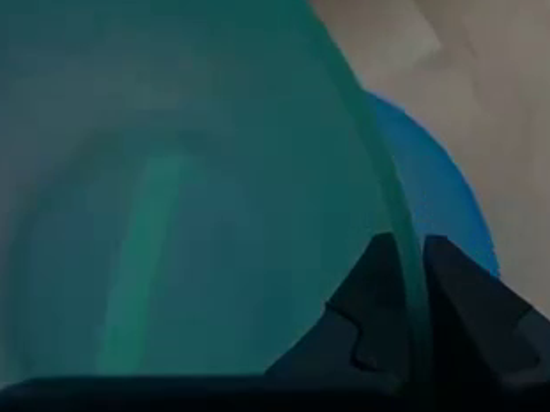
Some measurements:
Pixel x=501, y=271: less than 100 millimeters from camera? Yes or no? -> No.
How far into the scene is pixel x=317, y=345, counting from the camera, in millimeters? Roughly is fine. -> Approx. 67 millimeters.
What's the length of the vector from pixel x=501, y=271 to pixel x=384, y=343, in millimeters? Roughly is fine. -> Approx. 165 millimeters.
